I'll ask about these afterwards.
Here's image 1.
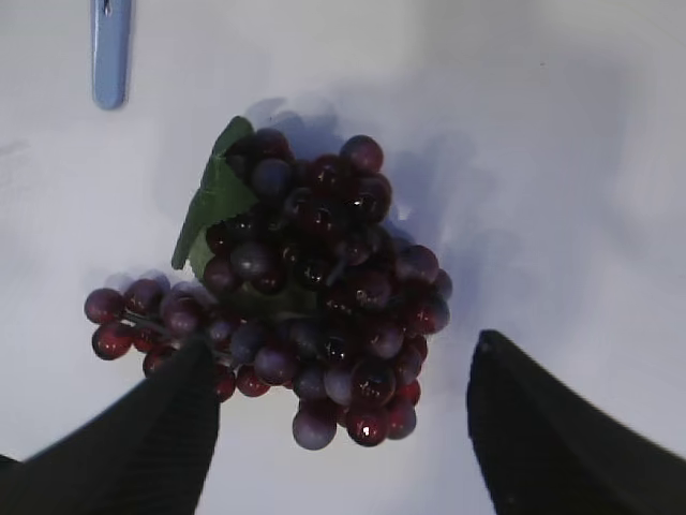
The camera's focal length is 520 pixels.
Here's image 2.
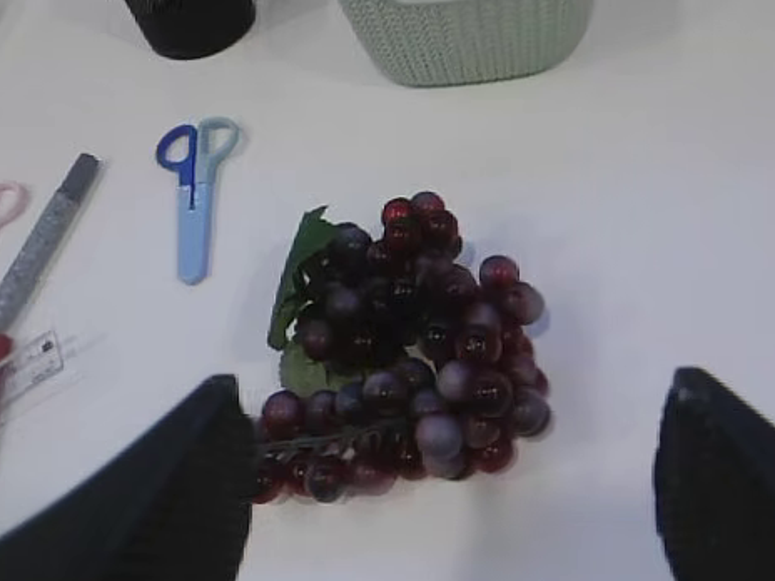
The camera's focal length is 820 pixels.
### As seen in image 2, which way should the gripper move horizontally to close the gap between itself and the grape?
Right.

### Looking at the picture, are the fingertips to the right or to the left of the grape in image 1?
Right.

